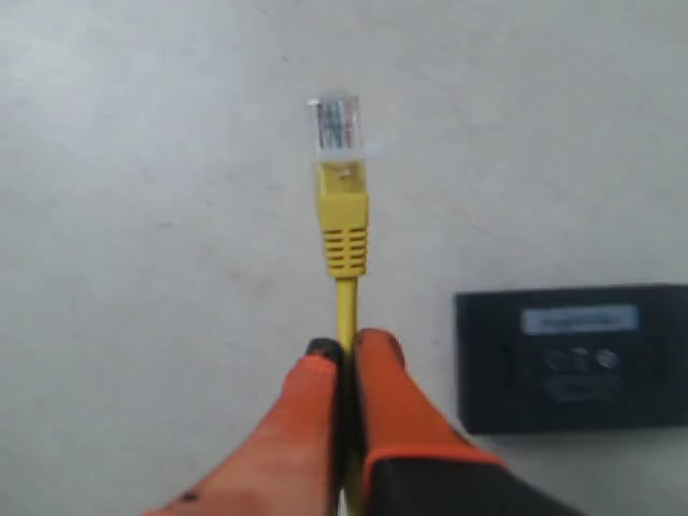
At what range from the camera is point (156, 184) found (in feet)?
0.732

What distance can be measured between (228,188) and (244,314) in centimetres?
5.3

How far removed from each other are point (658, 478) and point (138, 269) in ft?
0.743

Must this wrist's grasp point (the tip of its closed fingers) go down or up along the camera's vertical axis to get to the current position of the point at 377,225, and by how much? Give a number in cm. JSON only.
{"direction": "up", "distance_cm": 3.8}

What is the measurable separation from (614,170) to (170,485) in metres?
0.221

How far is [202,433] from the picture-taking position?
219 mm

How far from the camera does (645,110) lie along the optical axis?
0.705ft

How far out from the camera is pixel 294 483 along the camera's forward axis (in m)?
0.066

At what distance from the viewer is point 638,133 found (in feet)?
0.705

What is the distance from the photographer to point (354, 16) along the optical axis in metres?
0.221

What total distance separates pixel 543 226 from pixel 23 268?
21.6 centimetres

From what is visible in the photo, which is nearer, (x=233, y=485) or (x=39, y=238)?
(x=233, y=485)

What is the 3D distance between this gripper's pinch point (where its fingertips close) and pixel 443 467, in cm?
5.4

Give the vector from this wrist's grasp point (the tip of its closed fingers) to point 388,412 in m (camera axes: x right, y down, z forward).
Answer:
(0.006, -0.006, -0.037)

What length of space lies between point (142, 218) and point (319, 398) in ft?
0.523

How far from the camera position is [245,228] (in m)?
0.221

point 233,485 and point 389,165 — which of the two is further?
point 389,165

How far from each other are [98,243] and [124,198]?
0.85 inches

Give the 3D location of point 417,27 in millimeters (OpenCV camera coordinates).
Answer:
(31, -86, 219)

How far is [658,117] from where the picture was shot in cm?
21.5

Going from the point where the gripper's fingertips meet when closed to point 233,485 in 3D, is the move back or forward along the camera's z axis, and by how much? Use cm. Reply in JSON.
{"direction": "back", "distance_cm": 5.4}

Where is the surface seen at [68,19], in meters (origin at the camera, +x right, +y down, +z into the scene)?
(-0.117, -0.092, 0.227)

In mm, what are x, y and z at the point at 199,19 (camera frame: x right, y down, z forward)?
(-60, -91, 225)

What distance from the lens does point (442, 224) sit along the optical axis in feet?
0.714

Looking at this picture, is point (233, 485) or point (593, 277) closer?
point (233, 485)
